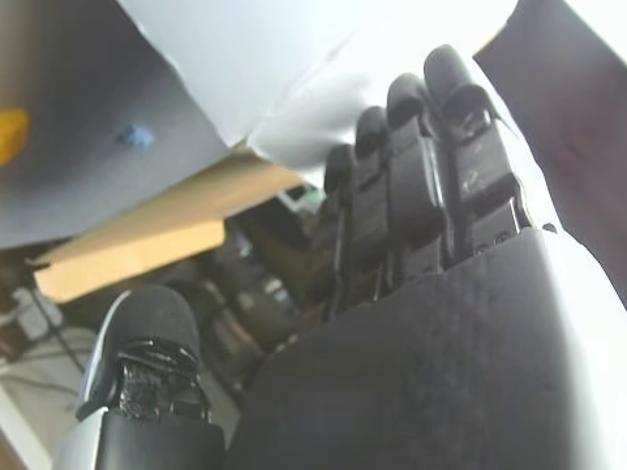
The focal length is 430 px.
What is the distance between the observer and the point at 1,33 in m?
0.258

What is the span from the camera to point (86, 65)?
1.045ft

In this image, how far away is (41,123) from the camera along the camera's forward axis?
0.342 metres

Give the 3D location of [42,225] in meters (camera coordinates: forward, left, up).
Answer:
(0.472, 0.285, 0.010)

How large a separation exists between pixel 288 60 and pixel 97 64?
0.239m

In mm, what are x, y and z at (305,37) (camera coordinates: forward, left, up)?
(147, 3, 68)

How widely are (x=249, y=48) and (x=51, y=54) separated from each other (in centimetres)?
20.8

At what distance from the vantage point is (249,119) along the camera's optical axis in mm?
161

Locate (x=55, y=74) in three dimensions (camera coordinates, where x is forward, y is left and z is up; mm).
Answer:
(310, 180, 112)

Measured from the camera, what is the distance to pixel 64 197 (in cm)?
45.1

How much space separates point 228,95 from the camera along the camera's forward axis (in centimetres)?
16.4

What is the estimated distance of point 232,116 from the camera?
0.165 metres

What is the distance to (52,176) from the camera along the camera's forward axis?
40.9 centimetres

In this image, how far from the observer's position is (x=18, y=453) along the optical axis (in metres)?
0.556

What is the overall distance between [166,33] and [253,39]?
4.1 centimetres
